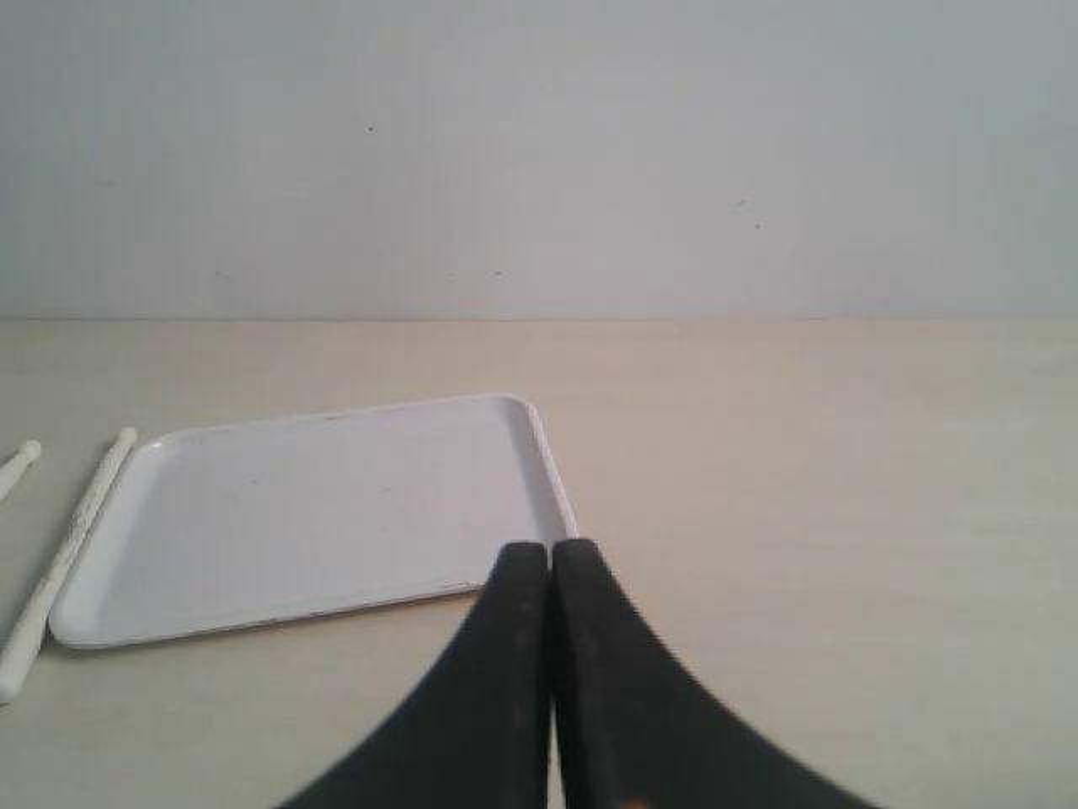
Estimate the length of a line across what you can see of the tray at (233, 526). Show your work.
True size ~ 26.6 cm
Opposite edges: (84, 548), (557, 476)
Apparent size = sqrt((557 - 84)**2 + (548 - 476)**2) = 478 px
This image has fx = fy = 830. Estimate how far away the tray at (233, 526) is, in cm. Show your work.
Distance = focal length * true size / apparent size = 830 * 26.6 / 478 = 46.2 cm
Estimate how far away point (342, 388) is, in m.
0.616
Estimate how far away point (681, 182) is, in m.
0.641
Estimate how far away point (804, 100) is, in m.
0.600
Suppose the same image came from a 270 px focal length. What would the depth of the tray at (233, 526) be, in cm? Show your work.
Distance = focal length * true size / apparent size = 270 * 26.6 / 478 = 15.0 cm
